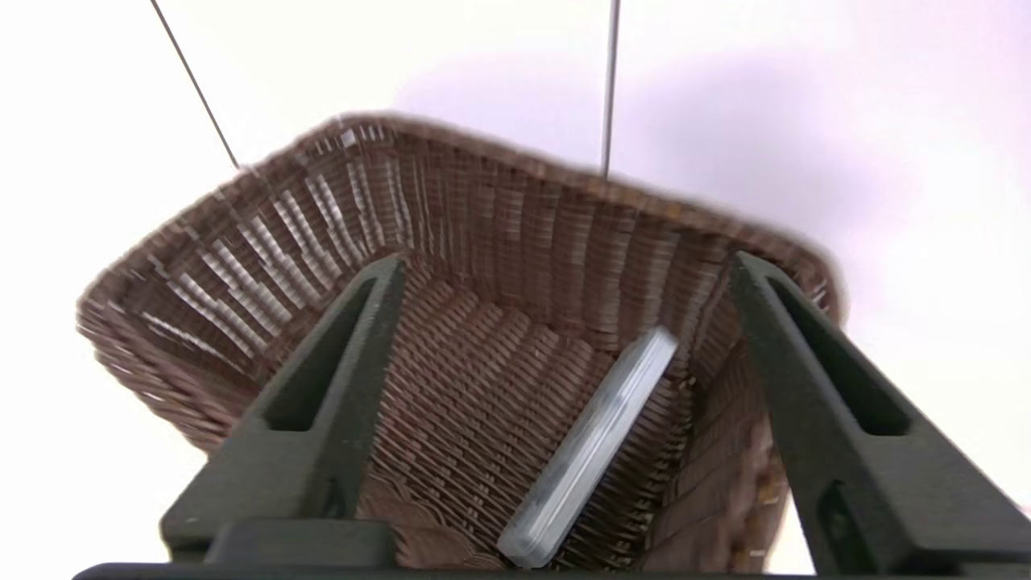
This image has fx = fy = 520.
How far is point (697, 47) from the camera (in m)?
0.203
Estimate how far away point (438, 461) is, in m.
0.270
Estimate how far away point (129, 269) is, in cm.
25.0
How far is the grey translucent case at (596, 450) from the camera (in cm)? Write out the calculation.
True size ≈ 2.4 cm
Edge pixels: (569, 432), (611, 460)
Size in the image = sqrt((611 - 569)^2 + (460 - 432)^2) = 50 px
Depth = focal length * true size / size in the image = 520 * 2.4 / 50 = 25.0 cm
